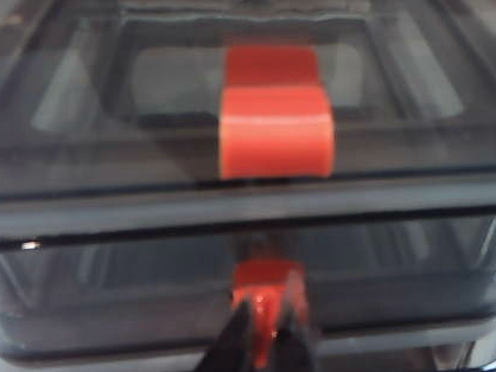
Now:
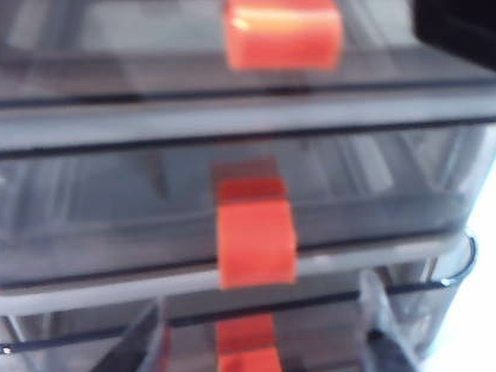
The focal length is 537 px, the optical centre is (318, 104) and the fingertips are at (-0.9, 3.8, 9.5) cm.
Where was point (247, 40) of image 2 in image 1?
[231, 148]
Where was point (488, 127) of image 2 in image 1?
out of view
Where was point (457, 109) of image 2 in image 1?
[482, 196]
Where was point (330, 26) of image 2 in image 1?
[320, 131]
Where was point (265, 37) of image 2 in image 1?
[249, 144]
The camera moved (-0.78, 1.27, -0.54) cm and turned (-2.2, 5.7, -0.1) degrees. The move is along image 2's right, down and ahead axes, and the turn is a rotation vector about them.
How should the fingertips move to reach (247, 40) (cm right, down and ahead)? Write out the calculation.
Match in image 1: (231, 148)
Lens distortion: small
Corrected for the turn = (231, 148) rotated by (2.2, -5.7, 0.1) degrees = (175, 128)
Parallax in y = 128 - 40 = 88 px
Pixels from centre = 128 - 104 = 24 px
Depth = (focal length × move down - pixels from centre × move ahead) / parallax = (537 × 1.27 - 24 × (-0.54)) / 88 = (681.99 - (-12.96)) / 88 = 694.95 / 88 = 7.9 cm
Right of the camera = (x - centre x) × depth / focal length = (247 - 318) × 7.9 / 537 = -1.0 cm
Down from the camera = (y - centre y) × depth / focal length = (40 - 104) × 7.9 / 537 = -0.9 cm
Offset = (right, down, depth) - fingertips = (-1.0, -0.9, 7.9) - (-0.9, 3.8, 9.5) = (-0.1, -4.7, -1.6) cm
Between the fingers? no
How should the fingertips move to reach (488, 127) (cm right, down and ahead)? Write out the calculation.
Match in image 1: out of view, so can't triangulate
Estimated depth ≈ 11.9 cm
Right of the camera = (x - centre x) × depth / focal length = (488 - 318) × 11.9 / 537 = 3.8 cm
Down from the camera = (y - centre y) × depth / focal length = (127 - 104) × 11.9 / 537 = 0.5 cm
Offset = (right, down, depth) - fingertips = (3.8, 0.5, 11.9) - (-0.9, 3.8, 9.5) = (4.7, -3.3, 2.4) cm
Between the fingers? no
